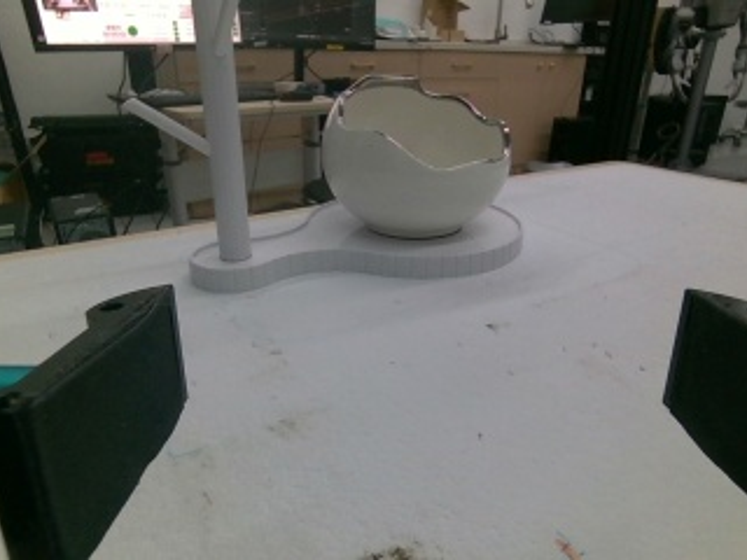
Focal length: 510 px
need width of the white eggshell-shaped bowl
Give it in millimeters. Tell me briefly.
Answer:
roughly 123 millimetres
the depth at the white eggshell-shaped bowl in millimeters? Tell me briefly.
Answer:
Maybe 321 millimetres.
